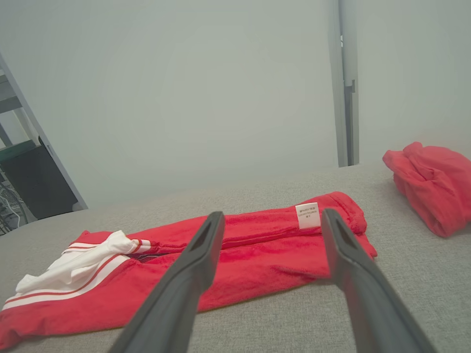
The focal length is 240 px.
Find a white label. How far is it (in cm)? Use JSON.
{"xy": [307, 214], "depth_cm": 27.3}
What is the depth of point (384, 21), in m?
0.604
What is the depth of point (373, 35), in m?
0.619
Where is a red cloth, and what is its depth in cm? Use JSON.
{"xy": [458, 195], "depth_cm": 26.1}
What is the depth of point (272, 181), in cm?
49.3
